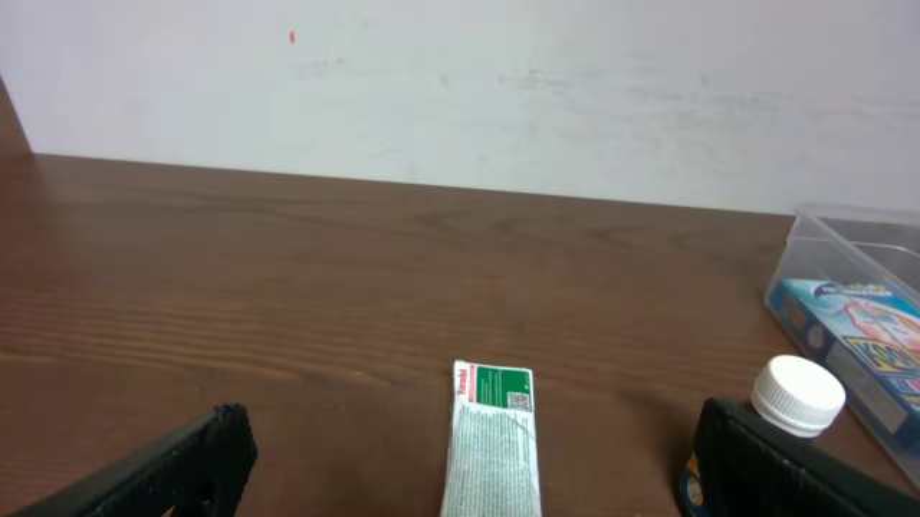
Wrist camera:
Would panning the wrist camera slightly left bring the bottle at <797, 401> nearer the image centre? No.
Should the operator aim the camera further right or left to push the bottle at <797, 401> out of the frame sooner? Left.
If you ran np.flipud on the photo, which side would the container at <841, 300> appear on, right or left? Right.
